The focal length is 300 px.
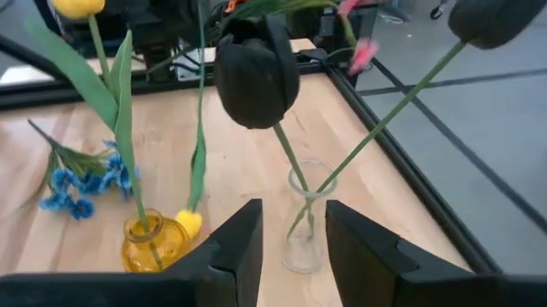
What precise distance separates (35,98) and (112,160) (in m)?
0.32

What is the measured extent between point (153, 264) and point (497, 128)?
7.638 ft

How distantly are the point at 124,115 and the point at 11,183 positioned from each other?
14.40 inches

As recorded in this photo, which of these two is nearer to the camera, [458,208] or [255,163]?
[255,163]

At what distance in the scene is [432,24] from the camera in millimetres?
3150

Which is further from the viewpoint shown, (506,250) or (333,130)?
(506,250)

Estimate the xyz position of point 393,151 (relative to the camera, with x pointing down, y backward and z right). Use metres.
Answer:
(-0.003, -0.486, 0.194)

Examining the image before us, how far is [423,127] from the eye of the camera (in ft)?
6.39

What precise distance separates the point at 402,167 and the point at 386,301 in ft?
1.44

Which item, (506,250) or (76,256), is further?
(506,250)

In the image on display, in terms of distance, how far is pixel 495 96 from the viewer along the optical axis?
2.24 metres

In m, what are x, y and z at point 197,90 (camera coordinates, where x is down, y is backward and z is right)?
(-0.133, -0.634, -0.161)

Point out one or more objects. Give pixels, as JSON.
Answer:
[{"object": "clear vase", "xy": [305, 223]}]

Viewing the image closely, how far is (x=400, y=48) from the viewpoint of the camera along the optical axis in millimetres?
2723

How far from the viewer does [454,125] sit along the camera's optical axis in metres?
1.97

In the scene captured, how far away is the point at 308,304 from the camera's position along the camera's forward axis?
0.33 metres

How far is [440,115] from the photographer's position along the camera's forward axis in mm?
2046

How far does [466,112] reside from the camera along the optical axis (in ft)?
6.83
